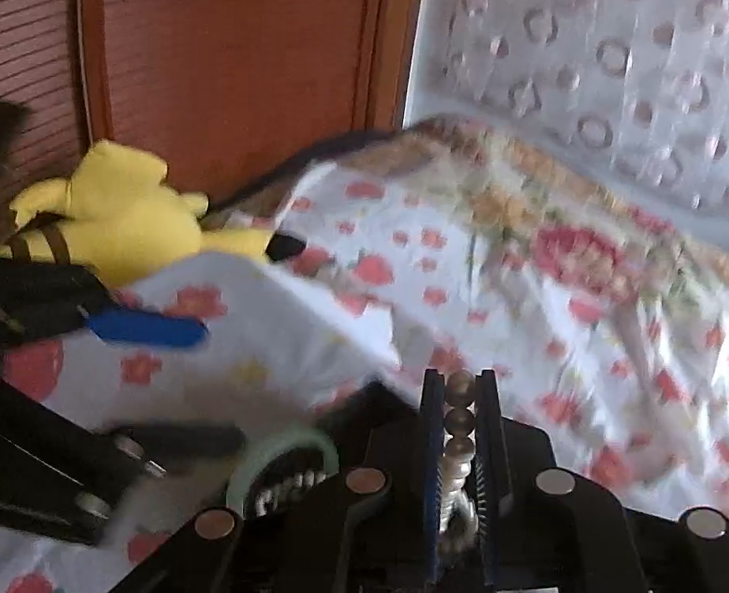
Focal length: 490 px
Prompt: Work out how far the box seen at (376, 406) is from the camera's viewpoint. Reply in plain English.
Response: Seen from the camera, the box seen at (376, 406) lies at a depth of 27.2 centimetres.

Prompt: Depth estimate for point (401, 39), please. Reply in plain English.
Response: From where the picture was taken, point (401, 39) is about 192.0 centimetres away.

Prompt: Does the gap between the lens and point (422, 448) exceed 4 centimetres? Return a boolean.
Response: true

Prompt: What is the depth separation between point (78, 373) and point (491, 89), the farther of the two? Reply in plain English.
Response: Behind point (78, 373), at a greater camera distance, sits point (491, 89), by 157.2 centimetres.

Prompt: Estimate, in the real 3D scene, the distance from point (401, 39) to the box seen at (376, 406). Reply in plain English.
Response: distance from point (401, 39) to the box seen at (376, 406) is roughly 203.3 centimetres

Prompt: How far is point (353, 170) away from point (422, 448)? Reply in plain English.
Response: In the real scene, point (353, 170) and point (422, 448) are separated by 100.1 centimetres, point to point.

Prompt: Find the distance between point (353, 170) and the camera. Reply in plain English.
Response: From the lens, point (353, 170) is about 104.3 centimetres away.

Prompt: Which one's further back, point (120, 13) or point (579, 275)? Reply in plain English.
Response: Given point (120, 13) and point (579, 275), the farther one from the lens is point (579, 275).

